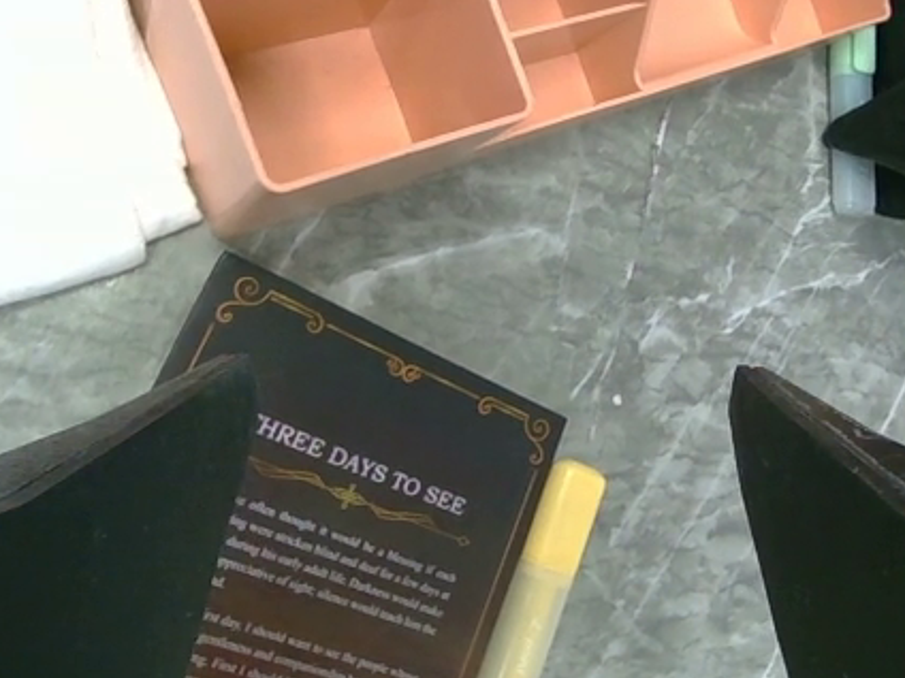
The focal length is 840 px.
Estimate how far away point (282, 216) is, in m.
0.277
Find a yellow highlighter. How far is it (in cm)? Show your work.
Pixel: (553, 553)
Edge pixels: (503, 613), (553, 630)
Span in pixels = √((553 - 503)² + (630 - 613)²) = 53 px
Real span ≈ 2.1 cm
Depth = focal length × real span / span in pixels = 840 × 2.1 / 53 = 33.3 cm
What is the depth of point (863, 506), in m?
0.092
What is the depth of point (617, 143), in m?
0.370
